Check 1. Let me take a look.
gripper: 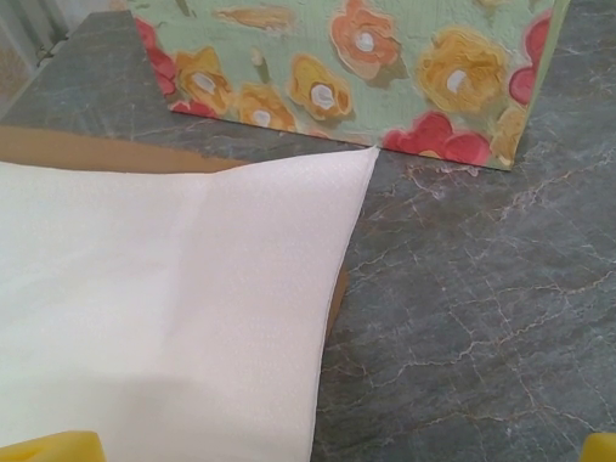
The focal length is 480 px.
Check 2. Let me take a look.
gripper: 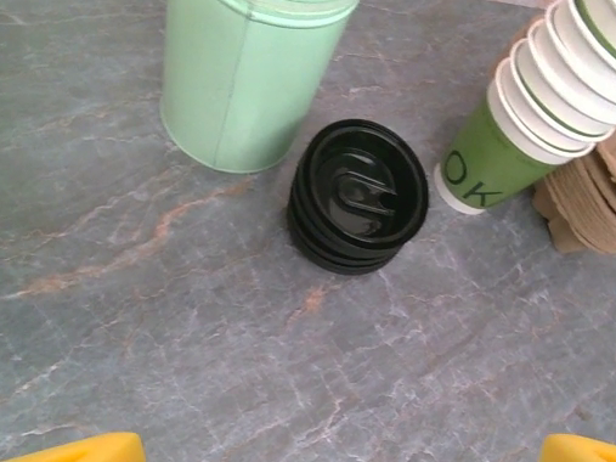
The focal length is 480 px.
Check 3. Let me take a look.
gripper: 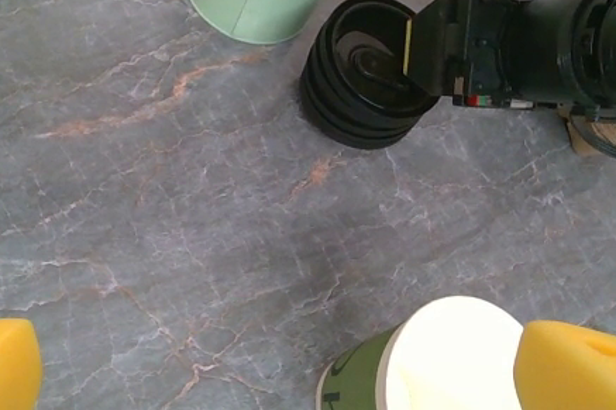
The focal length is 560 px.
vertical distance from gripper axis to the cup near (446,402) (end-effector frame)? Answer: down by 132mm
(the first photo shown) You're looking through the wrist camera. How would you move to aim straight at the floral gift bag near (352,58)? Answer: right by 5mm and up by 67mm
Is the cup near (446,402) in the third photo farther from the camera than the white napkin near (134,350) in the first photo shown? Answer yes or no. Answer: yes
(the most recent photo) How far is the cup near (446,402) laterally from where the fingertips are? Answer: right by 73mm
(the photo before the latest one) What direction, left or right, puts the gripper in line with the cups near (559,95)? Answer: right
